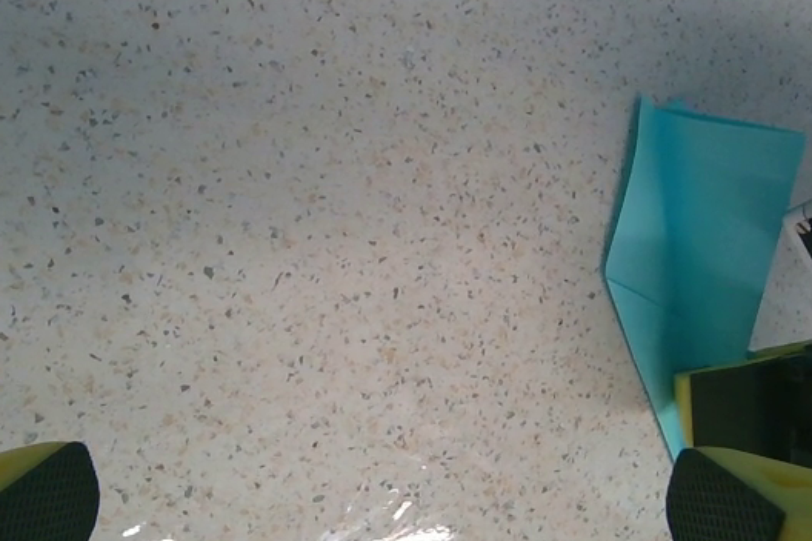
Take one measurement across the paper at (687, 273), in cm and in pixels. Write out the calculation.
True size ≈ 16.5 cm
Edges: (656, 413), (722, 119)
Size in the image = √((722 − 656)² + (413 − 119)²) = 301 px
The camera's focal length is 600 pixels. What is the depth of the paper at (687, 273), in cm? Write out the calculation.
Depth = focal length × true size ÷ size in the image = 600 × 16.5 ÷ 301 = 32.9 cm
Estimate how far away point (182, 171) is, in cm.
20.5
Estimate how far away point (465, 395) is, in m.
0.25
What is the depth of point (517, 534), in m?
0.26
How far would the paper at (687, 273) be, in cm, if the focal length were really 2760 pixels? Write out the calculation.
Depth = focal length × true size ÷ size in the image = 2760 × 16.5 ÷ 301 = 151.3 cm
